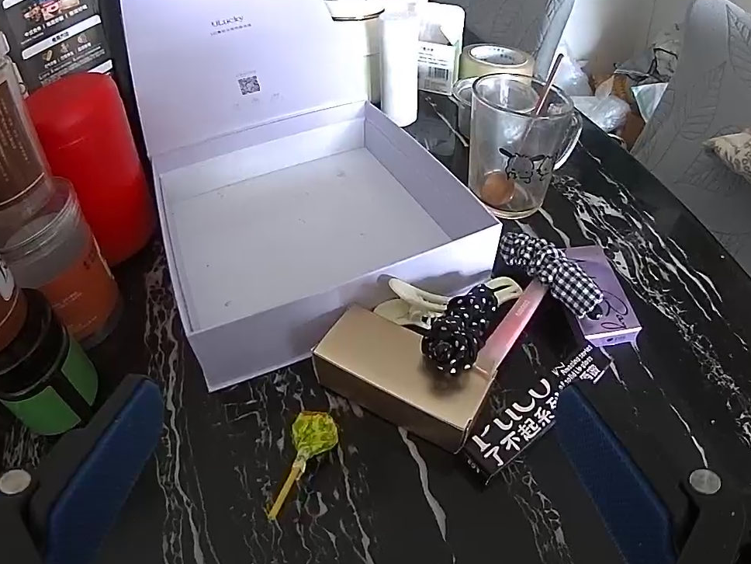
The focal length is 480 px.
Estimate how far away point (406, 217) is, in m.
0.415
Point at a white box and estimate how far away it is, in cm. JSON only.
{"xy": [294, 196], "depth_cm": 44.1}
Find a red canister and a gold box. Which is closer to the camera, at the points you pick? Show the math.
Red canister: at (78, 116), depth ≈ 30.1 cm
Gold box: at (367, 358), depth ≈ 26.8 cm
Depths: 26.8 < 30.1
Answer: gold box
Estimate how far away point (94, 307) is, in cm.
30.9
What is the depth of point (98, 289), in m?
0.310
